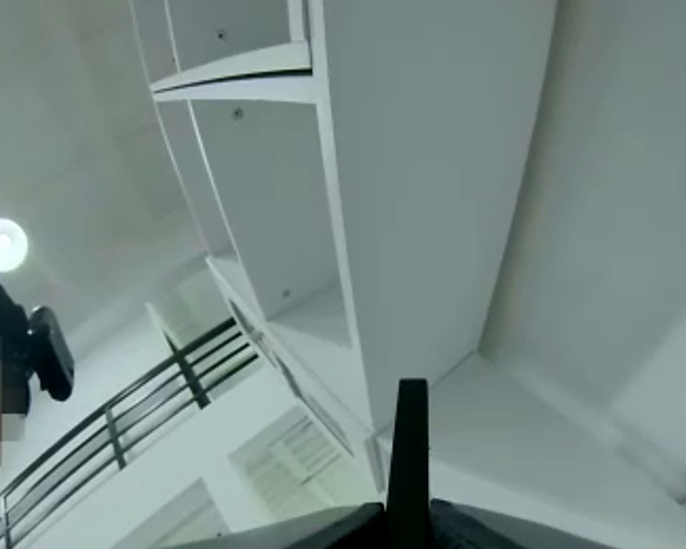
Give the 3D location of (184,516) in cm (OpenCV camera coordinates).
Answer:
(-110.5, 147.5, 164.3)

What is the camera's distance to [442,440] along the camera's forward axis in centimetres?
37.6

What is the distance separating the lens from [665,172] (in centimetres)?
20.1

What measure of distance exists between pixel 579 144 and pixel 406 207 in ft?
0.672

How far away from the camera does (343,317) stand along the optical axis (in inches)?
23.41

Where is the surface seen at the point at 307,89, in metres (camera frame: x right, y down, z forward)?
(-0.023, -0.108, 0.184)

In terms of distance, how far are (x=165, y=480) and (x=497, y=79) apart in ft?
8.105

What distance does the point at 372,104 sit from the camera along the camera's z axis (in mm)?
182

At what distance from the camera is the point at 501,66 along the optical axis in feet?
0.729

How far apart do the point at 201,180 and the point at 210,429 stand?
1.889 metres

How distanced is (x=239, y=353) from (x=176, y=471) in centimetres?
127.2

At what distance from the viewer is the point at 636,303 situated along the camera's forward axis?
0.262 meters

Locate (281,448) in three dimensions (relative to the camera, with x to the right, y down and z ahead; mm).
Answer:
(-499, 1268, 2167)

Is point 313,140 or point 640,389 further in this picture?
point 313,140

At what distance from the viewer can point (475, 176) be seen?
0.272 m

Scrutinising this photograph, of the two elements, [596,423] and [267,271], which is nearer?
[596,423]

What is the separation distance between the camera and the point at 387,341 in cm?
31.0

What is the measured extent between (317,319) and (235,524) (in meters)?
1.769

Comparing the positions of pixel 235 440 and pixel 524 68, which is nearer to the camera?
pixel 524 68

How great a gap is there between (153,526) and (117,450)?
96.3 centimetres

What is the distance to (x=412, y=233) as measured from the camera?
25.8cm

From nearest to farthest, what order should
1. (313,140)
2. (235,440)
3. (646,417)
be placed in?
(646,417)
(313,140)
(235,440)

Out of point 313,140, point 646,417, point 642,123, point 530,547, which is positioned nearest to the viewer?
point 530,547
